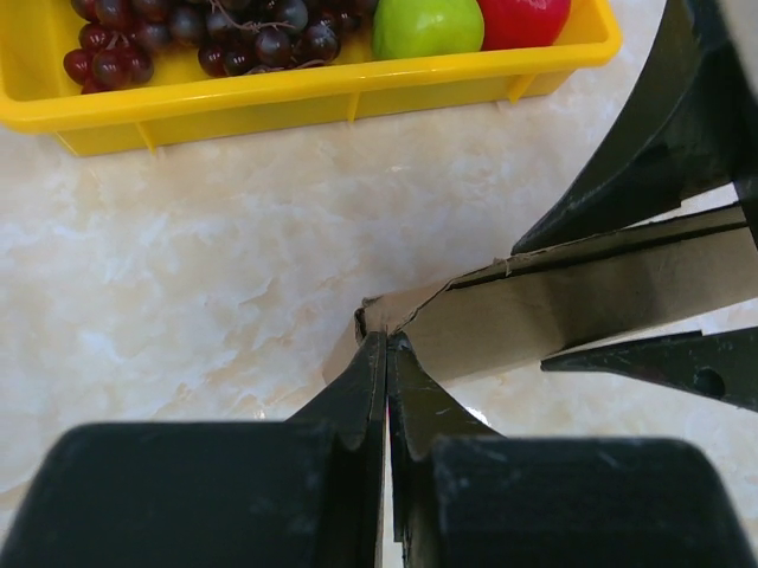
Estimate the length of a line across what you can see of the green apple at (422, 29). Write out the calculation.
Physical size ≈ 7.0 cm
Edges: (373, 29), (483, 29)
Size in pixels = 483 - 373 = 110 px
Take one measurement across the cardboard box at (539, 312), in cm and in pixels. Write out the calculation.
Physical size ≈ 3.7 cm
Edges: (523, 255), (551, 353)
Size in pixels = √((551 - 523)² + (353 - 255)²) = 102 px
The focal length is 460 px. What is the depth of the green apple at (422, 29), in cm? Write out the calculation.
Distance = focal length × physical size / size in pixels = 460 × 7.0 / 110 = 29.3 cm
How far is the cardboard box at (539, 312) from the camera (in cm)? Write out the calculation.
Distance = focal length × physical size / size in pixels = 460 × 3.7 / 102 = 16.7 cm
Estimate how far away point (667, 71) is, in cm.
10.8
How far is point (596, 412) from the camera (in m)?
0.307
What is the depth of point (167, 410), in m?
0.254
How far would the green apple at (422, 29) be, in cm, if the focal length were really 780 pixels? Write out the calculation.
Distance = focal length × physical size / size in pixels = 780 × 7.0 / 110 = 49.6 cm
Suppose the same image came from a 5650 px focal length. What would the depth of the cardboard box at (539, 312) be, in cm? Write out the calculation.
Distance = focal length × physical size / size in pixels = 5650 × 3.7 / 102 = 205.0 cm
